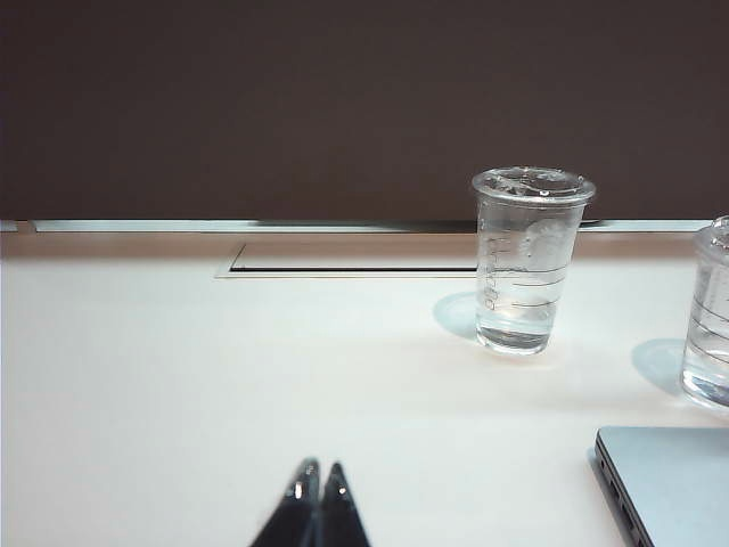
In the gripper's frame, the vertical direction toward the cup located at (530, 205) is down.
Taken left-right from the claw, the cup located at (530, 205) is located 5 inches to the right.
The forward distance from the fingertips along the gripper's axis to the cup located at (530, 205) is 12 inches.
